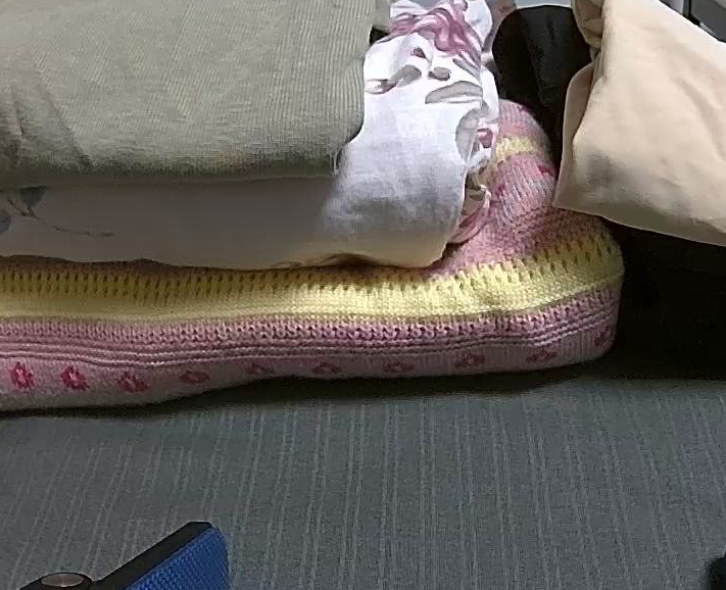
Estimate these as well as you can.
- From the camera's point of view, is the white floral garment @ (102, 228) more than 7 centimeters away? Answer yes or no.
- Yes.
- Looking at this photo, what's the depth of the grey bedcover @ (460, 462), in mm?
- 169 millimeters.
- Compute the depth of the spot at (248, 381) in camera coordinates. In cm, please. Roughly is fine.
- 19 centimeters.
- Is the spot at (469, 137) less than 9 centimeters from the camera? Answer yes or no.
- No.
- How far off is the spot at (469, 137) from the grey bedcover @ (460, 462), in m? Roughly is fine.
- 0.07 meters.
